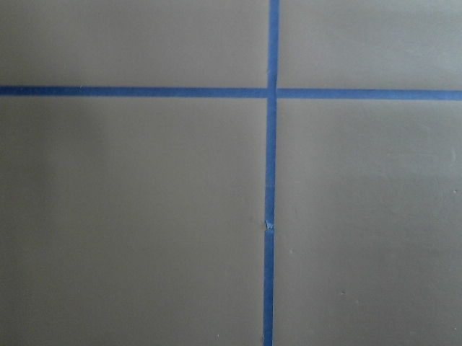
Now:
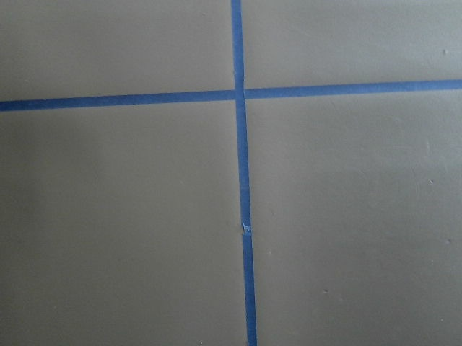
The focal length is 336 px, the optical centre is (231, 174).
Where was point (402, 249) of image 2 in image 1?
[421, 256]
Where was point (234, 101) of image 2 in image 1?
[265, 99]
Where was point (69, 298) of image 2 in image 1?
[91, 283]
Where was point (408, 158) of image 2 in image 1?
[434, 167]
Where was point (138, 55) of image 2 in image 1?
[173, 48]
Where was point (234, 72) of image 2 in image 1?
[268, 71]
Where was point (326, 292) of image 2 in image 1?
[343, 293]
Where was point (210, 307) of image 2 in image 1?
[228, 301]
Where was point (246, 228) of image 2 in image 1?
[269, 225]
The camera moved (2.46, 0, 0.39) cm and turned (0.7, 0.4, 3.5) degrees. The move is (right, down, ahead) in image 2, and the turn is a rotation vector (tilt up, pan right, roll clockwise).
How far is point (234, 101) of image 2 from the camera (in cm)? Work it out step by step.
In image 1: (265, 99)
Lens distortion: small
Without the rotation = (265, 99) rotated by (-0.7, -0.4, -3.5) degrees = (258, 101)
Parallax in x = 258 - 234 = 24 px
Pixels from centre = 258 - 231 = 27 px
Depth = (focal length * move right - pixels from centre * move ahead) / parallax = (336 * 2.46 - 27 * 0.39) / 24 = (826.56 - 10.53) / 24 = 816.03 / 24 = 34.0 cm
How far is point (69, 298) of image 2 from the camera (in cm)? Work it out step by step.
In image 1: (91, 283)
Lens distortion: small
Without the rotation = (91, 283) rotated by (-0.7, -0.4, -3.5) degrees = (95, 296)
Parallax in x = 95 - 69 = 26 px
Pixels from centre = 95 - 231 = -136 px
Depth = (focal length * move right - pixels from centre * move ahead) / parallax = (336 * 2.46 - (-136) * 0.39) / 26 = (826.56 - (-53.04)) / 26 = 879.6 / 26 = 33.8 cm
